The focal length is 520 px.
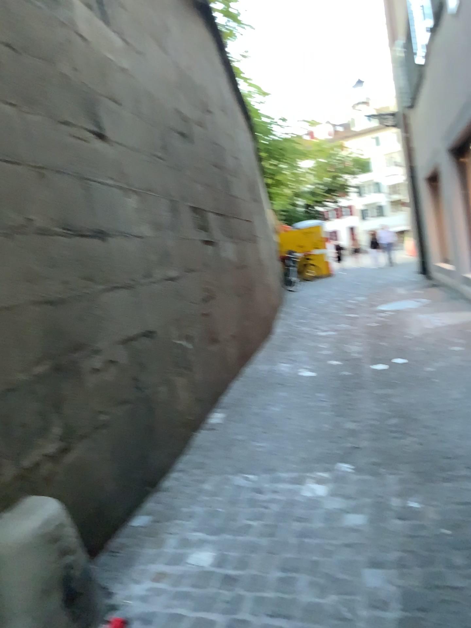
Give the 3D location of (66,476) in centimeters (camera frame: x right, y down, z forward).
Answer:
(-76, 76, 234)

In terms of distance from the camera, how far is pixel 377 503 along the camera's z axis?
2.37m

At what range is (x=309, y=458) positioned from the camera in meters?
2.95

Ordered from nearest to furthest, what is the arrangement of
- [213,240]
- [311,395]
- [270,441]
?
1. [270,441]
2. [311,395]
3. [213,240]

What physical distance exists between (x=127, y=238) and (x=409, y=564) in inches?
81.6

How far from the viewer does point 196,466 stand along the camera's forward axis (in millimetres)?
3021

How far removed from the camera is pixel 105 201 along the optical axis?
109 inches

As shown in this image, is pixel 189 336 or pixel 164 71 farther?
pixel 164 71

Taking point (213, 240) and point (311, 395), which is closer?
point (311, 395)

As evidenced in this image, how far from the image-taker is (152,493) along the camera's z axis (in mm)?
2748

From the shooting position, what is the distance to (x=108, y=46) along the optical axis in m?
3.43

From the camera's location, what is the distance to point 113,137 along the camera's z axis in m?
2.99

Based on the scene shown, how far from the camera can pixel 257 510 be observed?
97.6 inches

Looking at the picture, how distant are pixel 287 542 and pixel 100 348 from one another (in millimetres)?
1241

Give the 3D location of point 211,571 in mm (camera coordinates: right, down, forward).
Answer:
(-93, 1048, 2057)

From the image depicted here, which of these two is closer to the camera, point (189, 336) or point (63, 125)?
point (63, 125)

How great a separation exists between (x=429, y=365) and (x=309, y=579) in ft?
8.60

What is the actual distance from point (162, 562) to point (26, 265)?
1.41 m

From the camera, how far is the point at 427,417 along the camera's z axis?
3256 millimetres

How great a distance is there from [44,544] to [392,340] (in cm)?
385

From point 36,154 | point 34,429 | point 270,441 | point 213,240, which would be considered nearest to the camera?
point 34,429

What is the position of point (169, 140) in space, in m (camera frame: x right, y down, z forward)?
(-0.47, -1.21, 3.76)

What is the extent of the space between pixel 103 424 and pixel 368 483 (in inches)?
52.4
